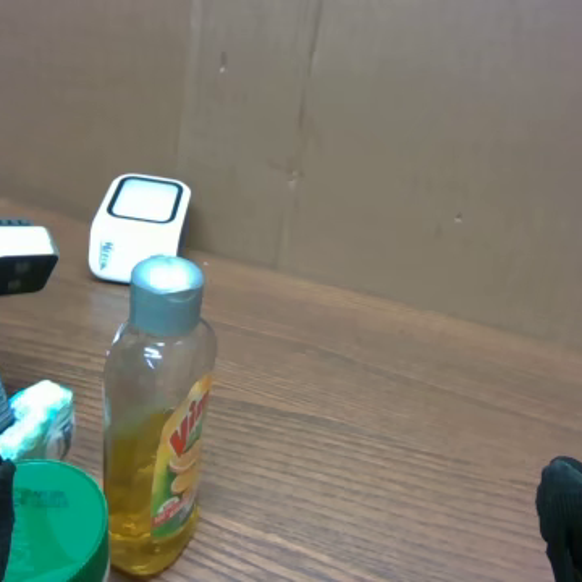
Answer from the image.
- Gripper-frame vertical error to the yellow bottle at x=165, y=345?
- 4.3 cm down
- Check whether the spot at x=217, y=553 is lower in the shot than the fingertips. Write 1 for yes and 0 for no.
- 1
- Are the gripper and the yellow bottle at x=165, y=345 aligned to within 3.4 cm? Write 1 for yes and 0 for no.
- 0
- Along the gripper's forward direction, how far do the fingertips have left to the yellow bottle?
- ~12.1 cm
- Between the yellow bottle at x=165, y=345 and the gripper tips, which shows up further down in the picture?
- the gripper tips
